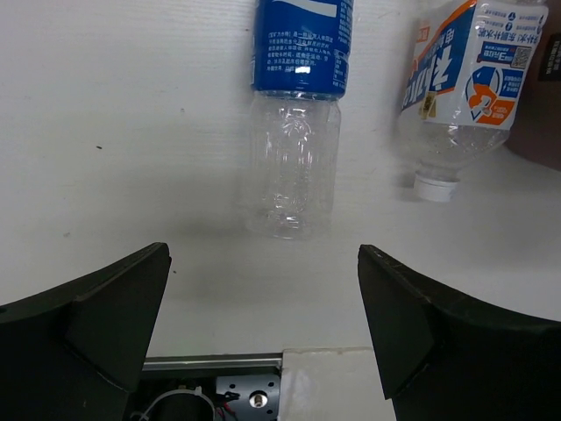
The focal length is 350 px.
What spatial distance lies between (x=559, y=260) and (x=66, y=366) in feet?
1.41

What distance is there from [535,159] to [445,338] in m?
0.26

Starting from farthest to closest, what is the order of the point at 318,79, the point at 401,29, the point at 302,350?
1. the point at 302,350
2. the point at 401,29
3. the point at 318,79

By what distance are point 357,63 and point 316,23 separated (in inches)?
3.07

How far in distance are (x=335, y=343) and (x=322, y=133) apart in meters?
0.22

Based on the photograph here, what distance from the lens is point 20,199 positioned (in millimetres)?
274

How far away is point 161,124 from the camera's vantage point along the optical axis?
26.3cm

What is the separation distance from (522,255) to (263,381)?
0.957 ft

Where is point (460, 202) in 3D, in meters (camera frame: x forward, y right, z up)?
(0.311, 0.170, 0.011)

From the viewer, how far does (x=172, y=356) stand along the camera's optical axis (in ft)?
1.13

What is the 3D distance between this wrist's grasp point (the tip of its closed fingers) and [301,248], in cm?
16.7

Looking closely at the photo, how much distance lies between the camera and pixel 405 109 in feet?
0.83

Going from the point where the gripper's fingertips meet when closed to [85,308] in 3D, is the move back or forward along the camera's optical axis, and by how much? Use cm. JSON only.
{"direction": "back", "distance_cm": 6.3}

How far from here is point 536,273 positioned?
13.71 inches

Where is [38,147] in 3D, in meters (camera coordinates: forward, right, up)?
(0.261, -0.181, 0.051)

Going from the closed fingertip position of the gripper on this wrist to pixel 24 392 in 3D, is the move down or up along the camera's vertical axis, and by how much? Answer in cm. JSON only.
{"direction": "down", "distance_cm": 1.9}

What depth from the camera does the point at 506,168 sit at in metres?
0.30

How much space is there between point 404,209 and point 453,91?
0.12 meters

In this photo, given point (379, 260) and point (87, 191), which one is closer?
point (379, 260)

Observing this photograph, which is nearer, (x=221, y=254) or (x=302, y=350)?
(x=221, y=254)

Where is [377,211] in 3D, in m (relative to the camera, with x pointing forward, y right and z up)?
(0.307, 0.092, 0.002)

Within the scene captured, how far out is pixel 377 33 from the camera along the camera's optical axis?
0.835ft

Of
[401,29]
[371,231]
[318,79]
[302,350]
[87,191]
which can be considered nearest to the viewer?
[318,79]

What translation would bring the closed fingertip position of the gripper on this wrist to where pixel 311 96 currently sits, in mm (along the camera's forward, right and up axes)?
(62, 29, 89)

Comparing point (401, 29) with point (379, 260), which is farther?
point (401, 29)

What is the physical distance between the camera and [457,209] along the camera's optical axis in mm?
314

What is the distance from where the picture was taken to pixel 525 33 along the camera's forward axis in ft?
0.66
